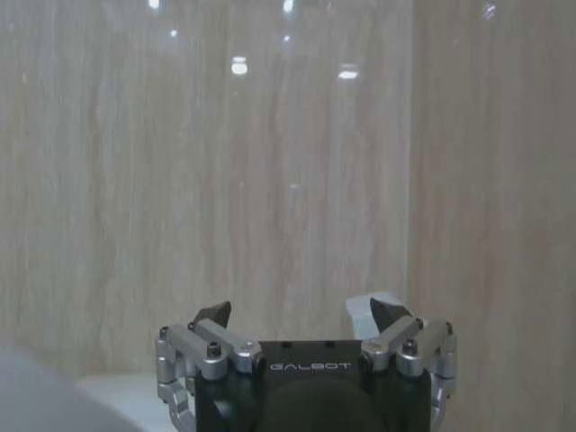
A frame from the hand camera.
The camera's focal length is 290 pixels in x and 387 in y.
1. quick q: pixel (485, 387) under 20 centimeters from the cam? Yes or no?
no
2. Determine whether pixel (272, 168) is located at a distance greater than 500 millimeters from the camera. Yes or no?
yes
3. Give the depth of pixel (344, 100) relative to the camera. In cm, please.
approximately 65.3 centimeters
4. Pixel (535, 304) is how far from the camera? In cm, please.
approximately 32.2 centimeters
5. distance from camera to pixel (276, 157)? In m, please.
approximately 0.652 meters
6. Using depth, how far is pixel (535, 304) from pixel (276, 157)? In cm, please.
approximately 48.2 centimeters
